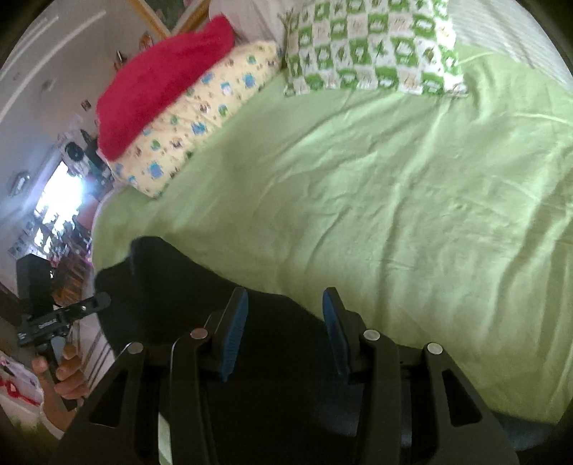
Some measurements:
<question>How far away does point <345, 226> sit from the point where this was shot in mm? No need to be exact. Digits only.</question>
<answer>186</answer>
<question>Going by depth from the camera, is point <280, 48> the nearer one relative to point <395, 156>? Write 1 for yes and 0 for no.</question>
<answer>0</answer>
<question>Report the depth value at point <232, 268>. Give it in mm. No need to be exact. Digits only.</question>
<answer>221</answer>
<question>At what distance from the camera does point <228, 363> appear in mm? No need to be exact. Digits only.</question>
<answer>72</answer>
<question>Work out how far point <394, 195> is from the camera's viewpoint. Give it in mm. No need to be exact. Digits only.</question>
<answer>177</answer>
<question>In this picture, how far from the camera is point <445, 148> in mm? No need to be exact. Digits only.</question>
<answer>171</answer>
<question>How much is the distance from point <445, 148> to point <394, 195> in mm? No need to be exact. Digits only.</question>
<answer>90</answer>
